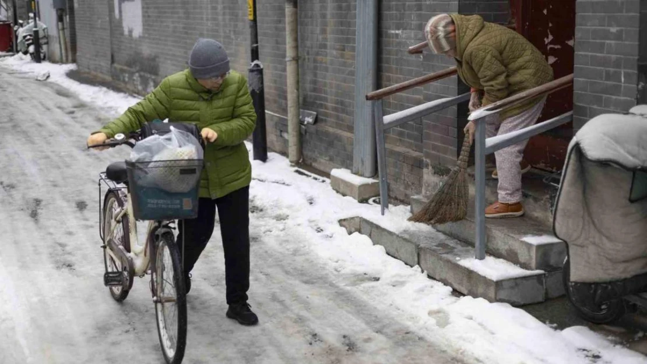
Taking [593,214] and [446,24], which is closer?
[593,214]

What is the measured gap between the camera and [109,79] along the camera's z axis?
70.2 ft

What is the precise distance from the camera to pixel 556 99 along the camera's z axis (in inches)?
286

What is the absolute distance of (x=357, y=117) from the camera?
8.91m

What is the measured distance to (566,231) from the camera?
5.11m

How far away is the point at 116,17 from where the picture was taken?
19.7 meters

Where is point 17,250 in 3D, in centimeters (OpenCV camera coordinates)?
(-243, 55, 755)

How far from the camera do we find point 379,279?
6.66m

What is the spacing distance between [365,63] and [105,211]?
3.38 m

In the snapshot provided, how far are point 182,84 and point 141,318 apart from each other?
1512 millimetres

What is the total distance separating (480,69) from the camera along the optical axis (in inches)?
251

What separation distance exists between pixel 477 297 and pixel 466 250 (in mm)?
580

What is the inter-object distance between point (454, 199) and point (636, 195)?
1.81 metres

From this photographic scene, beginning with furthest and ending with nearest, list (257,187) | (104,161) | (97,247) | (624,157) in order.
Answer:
1. (104,161)
2. (257,187)
3. (97,247)
4. (624,157)

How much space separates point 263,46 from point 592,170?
23.5ft

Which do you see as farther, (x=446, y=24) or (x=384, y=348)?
(x=446, y=24)

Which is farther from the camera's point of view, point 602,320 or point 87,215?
point 87,215

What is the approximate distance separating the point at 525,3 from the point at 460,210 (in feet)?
5.87

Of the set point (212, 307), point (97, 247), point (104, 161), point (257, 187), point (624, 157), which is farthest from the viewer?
point (104, 161)

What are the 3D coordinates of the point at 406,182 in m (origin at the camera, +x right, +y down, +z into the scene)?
(0.76, 0.01, 8.62)

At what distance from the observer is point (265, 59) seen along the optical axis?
11617 millimetres

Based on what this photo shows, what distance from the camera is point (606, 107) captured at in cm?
575

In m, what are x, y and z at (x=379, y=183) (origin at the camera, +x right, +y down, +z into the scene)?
(0.51, 0.02, 8.61)
